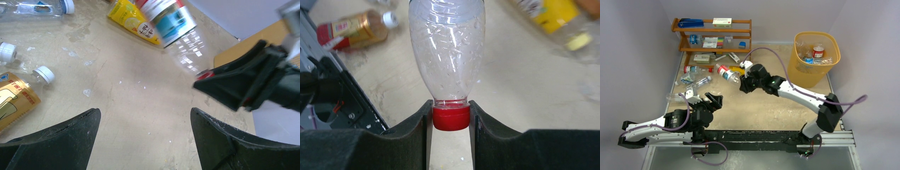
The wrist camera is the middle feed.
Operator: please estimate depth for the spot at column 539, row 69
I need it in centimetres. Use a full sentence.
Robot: The distance between the lens and the spot at column 539, row 69 is 28.3 cm.
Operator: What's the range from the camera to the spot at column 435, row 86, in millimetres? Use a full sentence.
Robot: The spot at column 435, row 86 has a depth from the camera of 123 mm.
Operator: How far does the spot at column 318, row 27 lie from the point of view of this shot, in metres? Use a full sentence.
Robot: The spot at column 318, row 27 appears at a camera distance of 0.339 m.
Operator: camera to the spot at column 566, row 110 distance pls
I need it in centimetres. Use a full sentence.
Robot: The spot at column 566, row 110 sits 27.1 cm from the camera.
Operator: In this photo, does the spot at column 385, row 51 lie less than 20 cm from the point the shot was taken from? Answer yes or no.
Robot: no
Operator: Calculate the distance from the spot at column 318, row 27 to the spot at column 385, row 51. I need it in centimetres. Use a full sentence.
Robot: In the real scene, the spot at column 318, row 27 and the spot at column 385, row 51 are separated by 14.9 cm, point to point.
